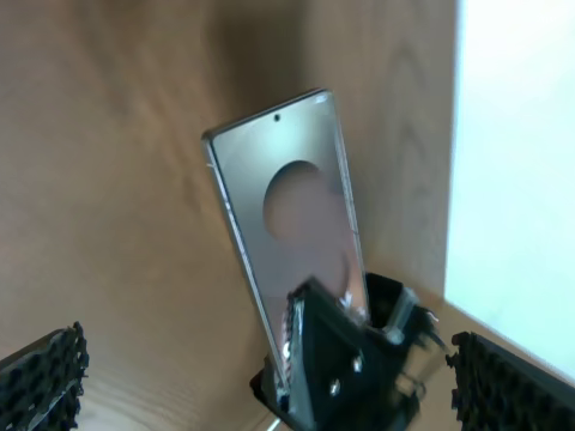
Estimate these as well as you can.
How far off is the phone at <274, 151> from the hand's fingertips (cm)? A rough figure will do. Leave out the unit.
11
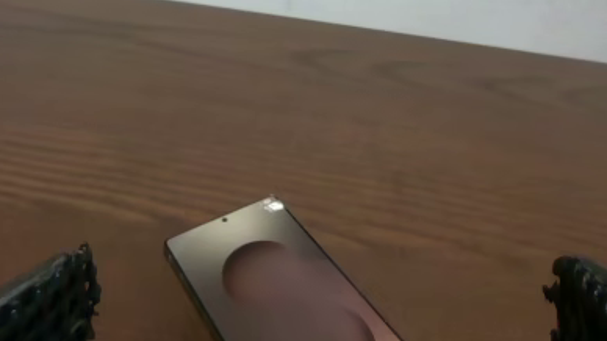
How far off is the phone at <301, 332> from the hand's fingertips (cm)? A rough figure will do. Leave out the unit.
18
